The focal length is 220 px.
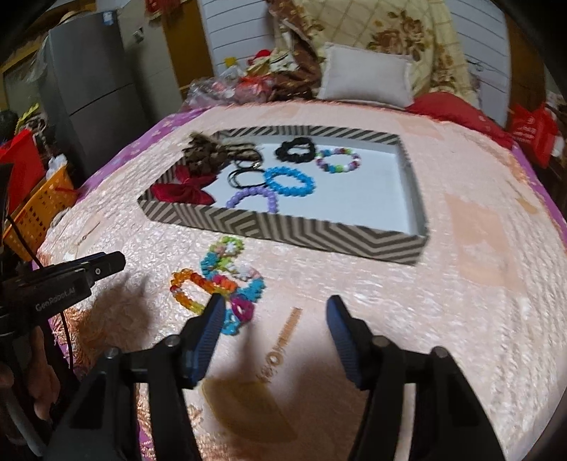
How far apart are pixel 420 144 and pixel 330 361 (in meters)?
0.420

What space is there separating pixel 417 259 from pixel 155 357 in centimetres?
20.5

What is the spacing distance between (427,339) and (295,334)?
10.3 cm

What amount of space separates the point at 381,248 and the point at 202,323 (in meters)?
0.144

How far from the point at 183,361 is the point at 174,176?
0.305 m

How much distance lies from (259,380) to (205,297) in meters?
0.085

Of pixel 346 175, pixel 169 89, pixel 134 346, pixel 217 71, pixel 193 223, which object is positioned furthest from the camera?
pixel 169 89

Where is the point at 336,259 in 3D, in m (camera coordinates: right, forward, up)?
(0.055, 0.184, -0.015)

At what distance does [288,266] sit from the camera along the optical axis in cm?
18.7

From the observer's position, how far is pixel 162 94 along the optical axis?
4.073 feet

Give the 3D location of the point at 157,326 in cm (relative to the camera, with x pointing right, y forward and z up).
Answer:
(-10.3, 16.2, -7.5)

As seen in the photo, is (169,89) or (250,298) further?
(169,89)

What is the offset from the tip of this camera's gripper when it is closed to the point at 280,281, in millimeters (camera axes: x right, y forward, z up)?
(5, 49, 4)

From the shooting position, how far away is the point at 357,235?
0.160 metres

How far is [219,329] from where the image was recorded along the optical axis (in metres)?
0.102

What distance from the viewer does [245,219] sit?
7.64 inches

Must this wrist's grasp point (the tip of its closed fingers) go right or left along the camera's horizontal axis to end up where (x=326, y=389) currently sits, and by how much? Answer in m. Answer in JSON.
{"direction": "right", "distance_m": 0.033}

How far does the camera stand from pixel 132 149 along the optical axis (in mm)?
607

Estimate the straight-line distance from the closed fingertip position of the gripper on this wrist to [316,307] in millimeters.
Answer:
44

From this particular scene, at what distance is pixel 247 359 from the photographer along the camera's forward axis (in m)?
0.137

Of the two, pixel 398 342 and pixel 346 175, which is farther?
pixel 346 175

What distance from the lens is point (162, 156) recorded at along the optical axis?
0.457m

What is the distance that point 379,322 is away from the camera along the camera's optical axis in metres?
0.139

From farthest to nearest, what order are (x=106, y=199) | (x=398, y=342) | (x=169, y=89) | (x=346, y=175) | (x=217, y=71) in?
(x=169, y=89) → (x=217, y=71) → (x=106, y=199) → (x=346, y=175) → (x=398, y=342)

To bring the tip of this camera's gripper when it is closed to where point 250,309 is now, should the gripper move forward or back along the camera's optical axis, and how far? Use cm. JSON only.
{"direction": "forward", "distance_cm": 3.0}

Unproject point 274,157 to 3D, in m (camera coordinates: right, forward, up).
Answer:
(0.001, 0.325, 0.134)

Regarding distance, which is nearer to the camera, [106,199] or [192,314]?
[192,314]
